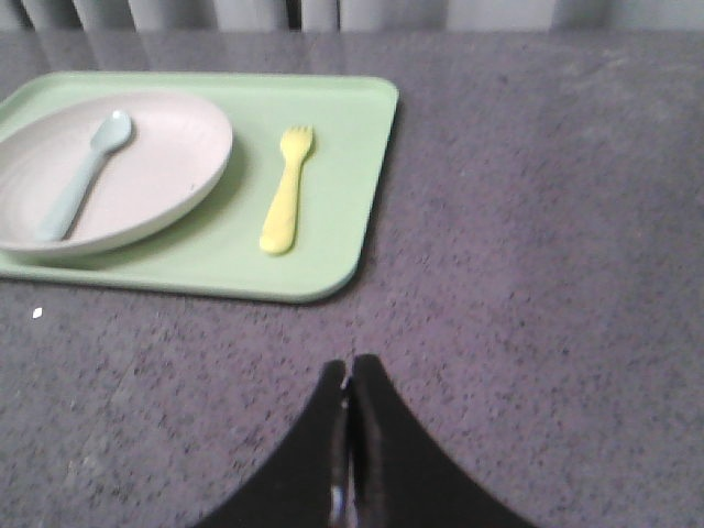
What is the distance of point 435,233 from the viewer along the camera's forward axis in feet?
1.195

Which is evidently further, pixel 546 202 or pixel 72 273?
pixel 546 202

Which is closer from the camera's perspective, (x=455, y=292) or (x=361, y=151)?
(x=455, y=292)

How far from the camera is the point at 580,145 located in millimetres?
426

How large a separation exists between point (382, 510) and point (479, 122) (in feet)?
1.432

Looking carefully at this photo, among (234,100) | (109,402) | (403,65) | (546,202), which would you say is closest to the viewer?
(109,402)

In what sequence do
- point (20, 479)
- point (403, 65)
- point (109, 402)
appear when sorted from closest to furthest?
point (20, 479), point (109, 402), point (403, 65)

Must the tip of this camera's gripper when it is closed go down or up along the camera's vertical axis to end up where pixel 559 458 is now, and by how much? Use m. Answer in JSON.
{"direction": "down", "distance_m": 0.062}

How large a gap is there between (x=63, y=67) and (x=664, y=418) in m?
0.645

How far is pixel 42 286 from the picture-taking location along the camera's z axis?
355 millimetres

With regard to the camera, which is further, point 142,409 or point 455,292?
point 455,292

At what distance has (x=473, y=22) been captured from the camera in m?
0.607

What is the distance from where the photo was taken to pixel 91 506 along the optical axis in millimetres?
248

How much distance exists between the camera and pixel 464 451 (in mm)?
253

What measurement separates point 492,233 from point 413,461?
0.986ft

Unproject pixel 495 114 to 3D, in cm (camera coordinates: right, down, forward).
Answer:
(12.7, -11.8, 47.1)

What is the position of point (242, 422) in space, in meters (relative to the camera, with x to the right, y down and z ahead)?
(-0.053, 0.086, 0.272)

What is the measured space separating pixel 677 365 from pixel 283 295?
21.2cm

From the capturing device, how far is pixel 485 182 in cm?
40.1

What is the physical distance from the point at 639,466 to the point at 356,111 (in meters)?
0.351

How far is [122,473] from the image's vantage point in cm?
25.8

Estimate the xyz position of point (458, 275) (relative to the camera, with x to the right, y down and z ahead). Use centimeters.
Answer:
(6.8, 1.5, 33.5)

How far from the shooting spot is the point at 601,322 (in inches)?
11.84

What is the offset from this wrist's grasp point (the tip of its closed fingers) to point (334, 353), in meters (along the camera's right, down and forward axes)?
(-0.011, 0.025, 0.182)

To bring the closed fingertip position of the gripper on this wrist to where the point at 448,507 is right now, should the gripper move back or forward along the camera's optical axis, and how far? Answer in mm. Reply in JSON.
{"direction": "back", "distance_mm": 53}

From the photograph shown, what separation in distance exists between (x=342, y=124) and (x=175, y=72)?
22.3 cm

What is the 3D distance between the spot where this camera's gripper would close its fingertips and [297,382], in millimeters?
177
